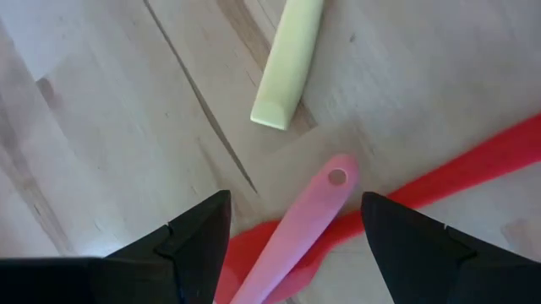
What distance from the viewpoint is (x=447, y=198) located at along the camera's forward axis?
12.2 centimetres

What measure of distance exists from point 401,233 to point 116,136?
151mm

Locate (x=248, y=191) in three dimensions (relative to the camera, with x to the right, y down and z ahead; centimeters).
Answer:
(-1.2, 1.9, 14.1)

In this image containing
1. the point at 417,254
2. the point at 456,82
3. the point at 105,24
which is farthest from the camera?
the point at 105,24

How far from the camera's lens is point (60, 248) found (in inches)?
6.59

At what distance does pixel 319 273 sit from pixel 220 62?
117 millimetres

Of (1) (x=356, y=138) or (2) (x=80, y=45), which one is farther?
(2) (x=80, y=45)

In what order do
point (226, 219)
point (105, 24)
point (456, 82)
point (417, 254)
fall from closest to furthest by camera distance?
1. point (417, 254)
2. point (226, 219)
3. point (456, 82)
4. point (105, 24)

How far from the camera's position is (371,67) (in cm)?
12.5

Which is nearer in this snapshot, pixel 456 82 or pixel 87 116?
pixel 456 82

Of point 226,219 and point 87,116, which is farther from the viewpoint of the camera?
point 87,116

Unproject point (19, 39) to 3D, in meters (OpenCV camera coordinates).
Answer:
(-0.153, -0.070, 0.165)

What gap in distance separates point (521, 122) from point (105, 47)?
208 millimetres

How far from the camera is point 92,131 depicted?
0.518 feet

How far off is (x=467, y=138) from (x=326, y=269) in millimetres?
88

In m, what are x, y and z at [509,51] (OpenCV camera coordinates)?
(0.099, -0.043, 0.114)

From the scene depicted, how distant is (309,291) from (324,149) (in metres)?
0.07

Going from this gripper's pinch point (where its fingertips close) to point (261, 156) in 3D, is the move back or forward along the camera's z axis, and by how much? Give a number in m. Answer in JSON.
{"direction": "forward", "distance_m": 0.029}

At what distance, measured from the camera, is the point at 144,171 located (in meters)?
0.15

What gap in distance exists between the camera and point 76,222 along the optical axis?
16.4 centimetres

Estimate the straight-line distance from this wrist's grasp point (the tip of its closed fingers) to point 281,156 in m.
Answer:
0.03

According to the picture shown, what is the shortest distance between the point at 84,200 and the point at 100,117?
5.0 cm

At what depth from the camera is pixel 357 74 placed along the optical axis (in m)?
0.13

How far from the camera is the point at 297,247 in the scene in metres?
0.12

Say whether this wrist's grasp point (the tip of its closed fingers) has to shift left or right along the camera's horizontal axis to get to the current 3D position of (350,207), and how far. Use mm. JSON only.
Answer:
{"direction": "right", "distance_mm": 27}

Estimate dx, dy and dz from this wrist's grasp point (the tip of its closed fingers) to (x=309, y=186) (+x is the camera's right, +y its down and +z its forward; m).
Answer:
(0.007, -0.005, 0.015)

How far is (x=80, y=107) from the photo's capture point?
6.25 inches
